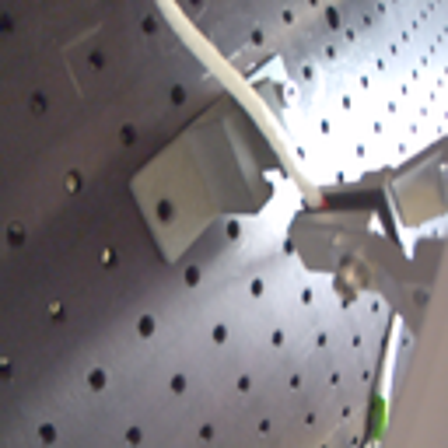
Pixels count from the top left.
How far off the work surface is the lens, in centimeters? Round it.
~13cm
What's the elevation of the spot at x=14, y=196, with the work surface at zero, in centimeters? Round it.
~0cm
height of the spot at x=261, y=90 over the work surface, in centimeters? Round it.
~3cm
